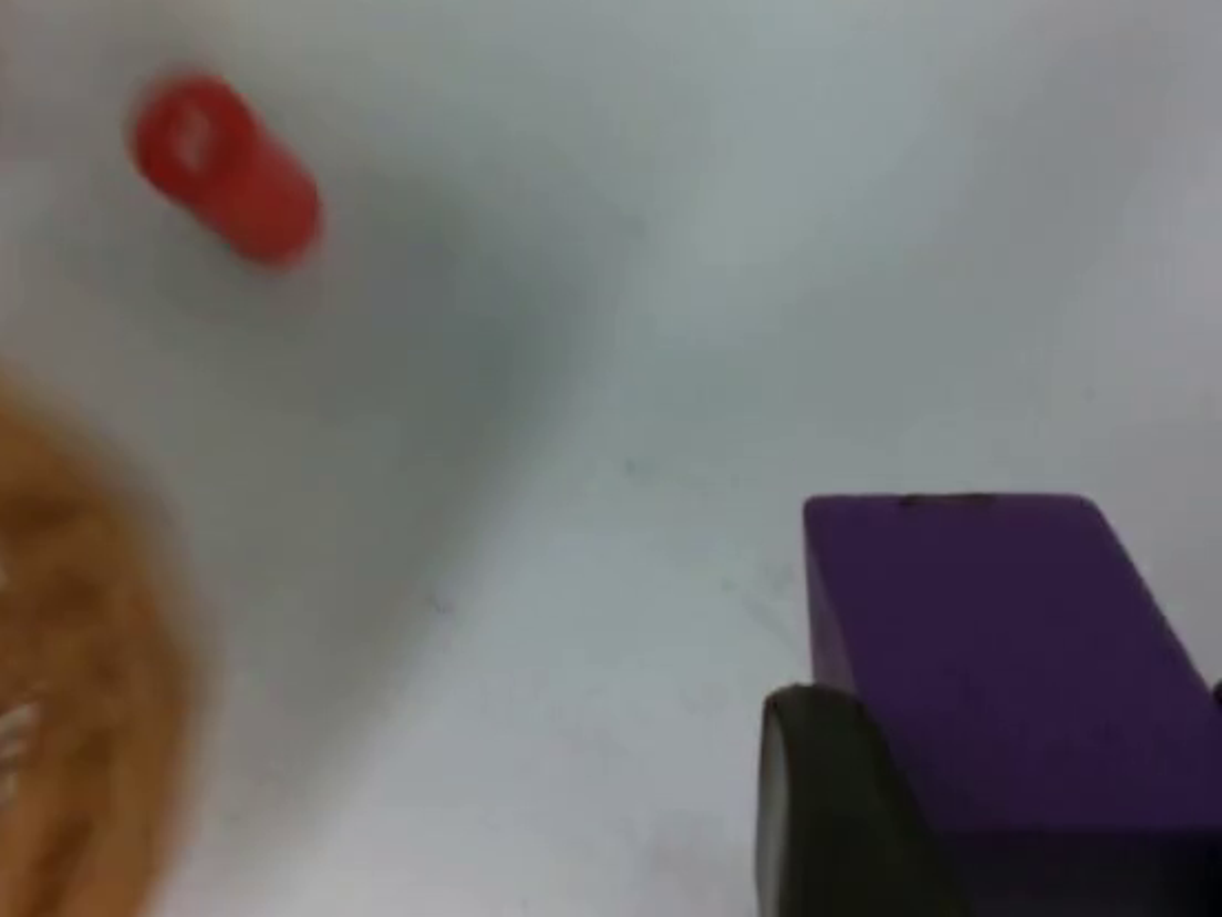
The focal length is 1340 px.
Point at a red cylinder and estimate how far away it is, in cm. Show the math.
Pixel: (229, 171)
Opposite edges: (191, 209), (266, 134)
Span in the image = √((266 - 191)² + (209 - 134)²) = 106 px
Real span ≈ 2.7 cm
Depth = focal length × real span / span in the image = 1340 × 2.7 / 106 = 34.1 cm
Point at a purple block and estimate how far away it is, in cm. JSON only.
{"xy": [1001, 654], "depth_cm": 13.8}
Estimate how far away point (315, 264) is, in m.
0.402
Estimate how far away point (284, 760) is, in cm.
37.4
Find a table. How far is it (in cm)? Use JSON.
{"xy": [691, 187], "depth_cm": 39.8}
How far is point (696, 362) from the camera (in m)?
0.388
